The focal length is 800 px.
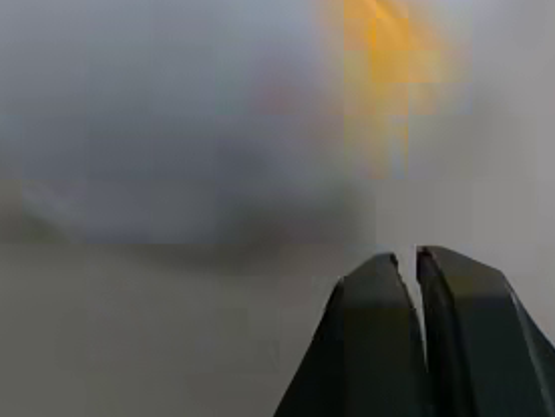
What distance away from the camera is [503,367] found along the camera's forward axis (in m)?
0.069

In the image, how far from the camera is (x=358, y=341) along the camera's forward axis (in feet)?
0.241

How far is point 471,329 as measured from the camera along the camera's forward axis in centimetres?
7.3

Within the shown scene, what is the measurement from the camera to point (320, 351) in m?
0.074

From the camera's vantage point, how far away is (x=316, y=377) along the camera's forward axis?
0.072m

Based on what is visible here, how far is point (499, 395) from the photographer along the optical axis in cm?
6.7

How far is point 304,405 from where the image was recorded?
7.0 centimetres
